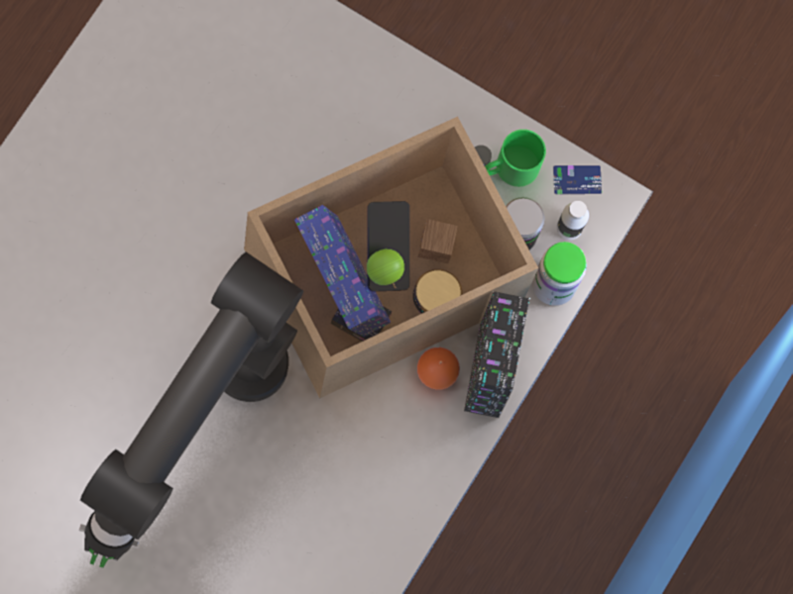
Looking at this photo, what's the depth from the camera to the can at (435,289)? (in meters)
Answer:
5.00
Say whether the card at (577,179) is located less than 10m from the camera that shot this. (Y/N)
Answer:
Y
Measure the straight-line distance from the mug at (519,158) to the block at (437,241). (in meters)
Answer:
0.24
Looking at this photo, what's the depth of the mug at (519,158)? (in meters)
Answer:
5.12
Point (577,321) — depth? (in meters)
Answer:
5.84
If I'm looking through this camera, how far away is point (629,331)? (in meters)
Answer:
5.85
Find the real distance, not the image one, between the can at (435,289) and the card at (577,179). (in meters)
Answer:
0.34
